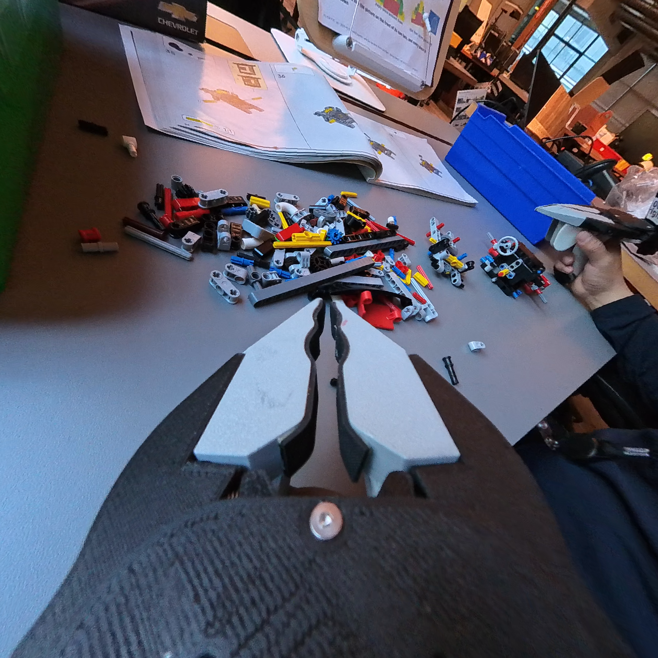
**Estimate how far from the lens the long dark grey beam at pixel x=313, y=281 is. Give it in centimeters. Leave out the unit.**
20.5

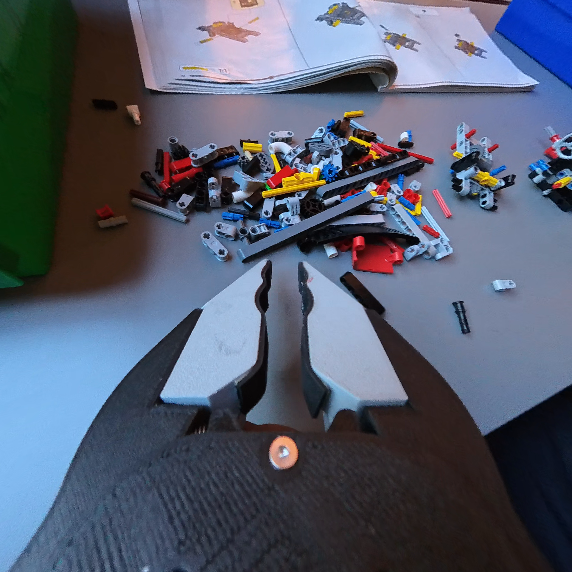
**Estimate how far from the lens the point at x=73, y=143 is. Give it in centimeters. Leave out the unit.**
18.0

